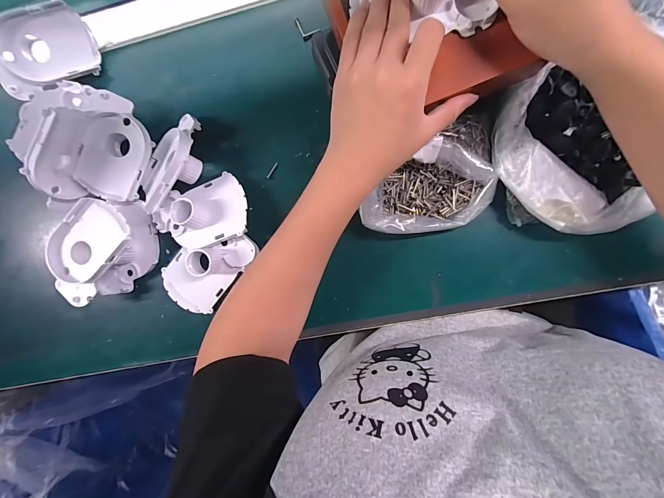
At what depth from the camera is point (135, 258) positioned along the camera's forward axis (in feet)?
1.13

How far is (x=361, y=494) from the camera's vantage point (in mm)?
181

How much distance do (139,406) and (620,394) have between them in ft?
2.65

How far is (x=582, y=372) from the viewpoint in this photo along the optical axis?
8.46 inches

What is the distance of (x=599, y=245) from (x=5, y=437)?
0.88m

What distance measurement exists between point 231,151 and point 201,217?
0.08 meters

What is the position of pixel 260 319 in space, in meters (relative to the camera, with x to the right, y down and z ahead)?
(-0.062, 0.061, 0.276)

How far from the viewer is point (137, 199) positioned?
1.108ft

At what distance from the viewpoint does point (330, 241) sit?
28.1cm

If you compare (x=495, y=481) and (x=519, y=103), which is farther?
(x=519, y=103)

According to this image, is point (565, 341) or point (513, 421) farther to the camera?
point (565, 341)

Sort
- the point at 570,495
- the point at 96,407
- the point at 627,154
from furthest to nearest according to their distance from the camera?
the point at 96,407
the point at 627,154
the point at 570,495

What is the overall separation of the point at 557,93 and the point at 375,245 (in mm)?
208

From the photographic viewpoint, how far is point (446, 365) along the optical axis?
0.26 m

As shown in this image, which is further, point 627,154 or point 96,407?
point 96,407

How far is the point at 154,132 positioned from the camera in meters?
0.33

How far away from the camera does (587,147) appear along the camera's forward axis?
28.0 cm

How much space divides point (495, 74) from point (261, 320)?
0.888ft

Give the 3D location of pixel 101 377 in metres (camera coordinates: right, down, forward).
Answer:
(-0.422, 0.235, 0.585)

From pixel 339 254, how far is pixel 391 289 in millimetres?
64

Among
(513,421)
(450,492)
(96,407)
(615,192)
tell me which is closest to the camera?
(450,492)

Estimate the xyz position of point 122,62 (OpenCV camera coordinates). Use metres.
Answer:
(-0.227, -0.202, 0.346)

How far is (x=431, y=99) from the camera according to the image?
24.6cm
